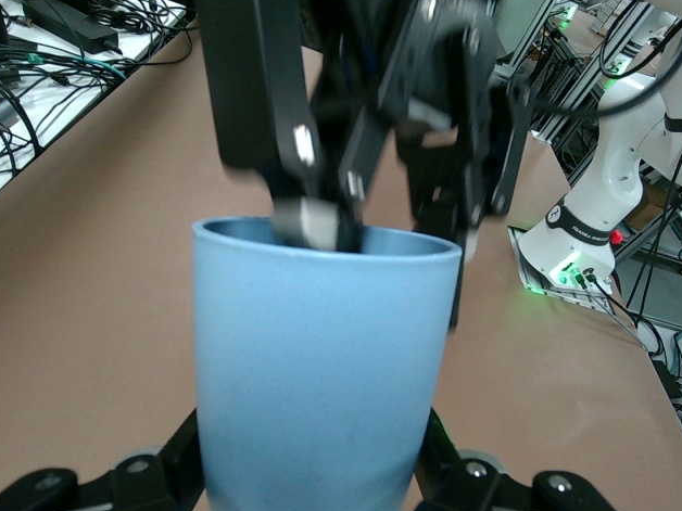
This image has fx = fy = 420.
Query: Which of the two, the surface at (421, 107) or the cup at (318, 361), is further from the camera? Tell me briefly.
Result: Probably the surface at (421, 107).
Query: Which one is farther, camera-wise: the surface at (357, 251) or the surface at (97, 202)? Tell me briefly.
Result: I think the surface at (97, 202).
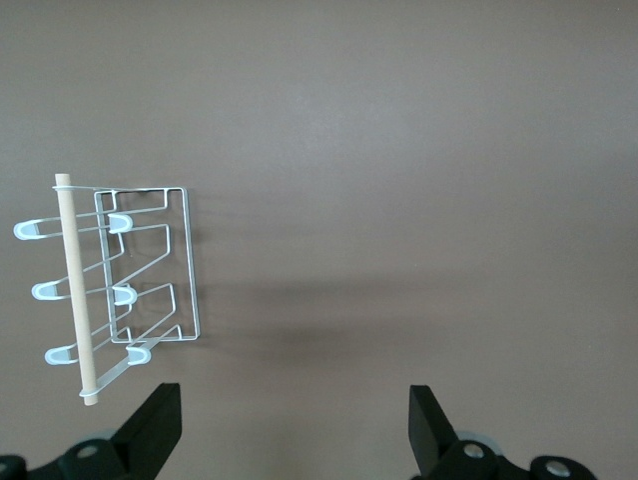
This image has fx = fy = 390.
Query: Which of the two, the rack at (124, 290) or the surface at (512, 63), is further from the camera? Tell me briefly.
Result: Probably the surface at (512, 63).
